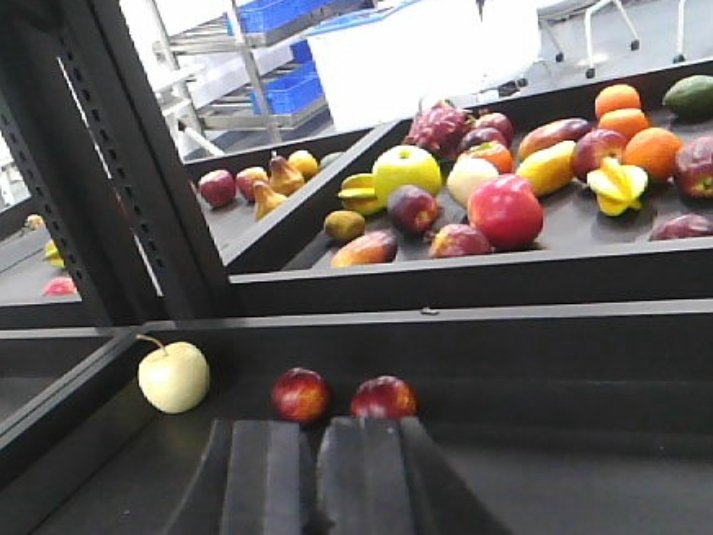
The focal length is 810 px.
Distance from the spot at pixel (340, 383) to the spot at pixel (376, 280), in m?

It comes to 0.142 metres.

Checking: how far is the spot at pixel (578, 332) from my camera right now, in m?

Approximately 0.756 metres.

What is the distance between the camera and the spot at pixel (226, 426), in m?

Maybe 0.111 metres.

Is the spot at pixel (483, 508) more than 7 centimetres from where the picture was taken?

yes

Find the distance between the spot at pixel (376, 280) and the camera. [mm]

I'd say 966 millimetres.

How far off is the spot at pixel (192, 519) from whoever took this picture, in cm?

I'd estimate 9.4 centimetres.

